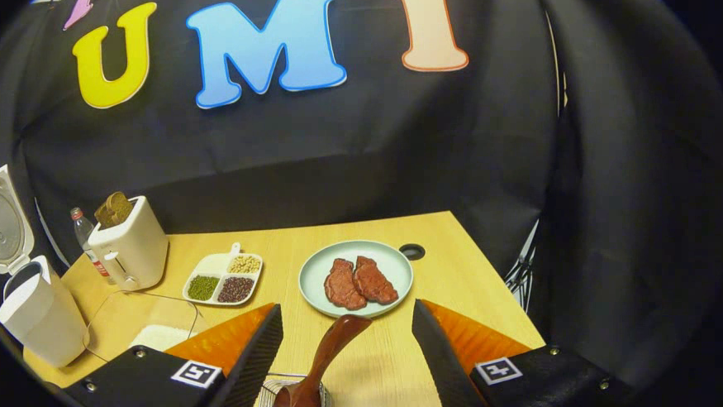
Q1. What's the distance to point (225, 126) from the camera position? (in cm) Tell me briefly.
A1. 53 cm, roughly.

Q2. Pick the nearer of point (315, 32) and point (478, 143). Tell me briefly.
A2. Should be point (315, 32).

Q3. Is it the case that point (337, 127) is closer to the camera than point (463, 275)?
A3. no

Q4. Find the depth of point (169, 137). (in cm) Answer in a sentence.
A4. Its depth is about 51 cm.

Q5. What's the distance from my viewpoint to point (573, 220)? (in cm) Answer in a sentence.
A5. The depth is 52 cm.

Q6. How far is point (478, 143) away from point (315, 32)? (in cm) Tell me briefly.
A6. Somewhere around 49 cm.

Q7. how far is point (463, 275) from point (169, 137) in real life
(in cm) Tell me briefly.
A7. 75 cm

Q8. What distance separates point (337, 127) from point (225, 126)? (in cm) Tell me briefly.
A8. 26 cm

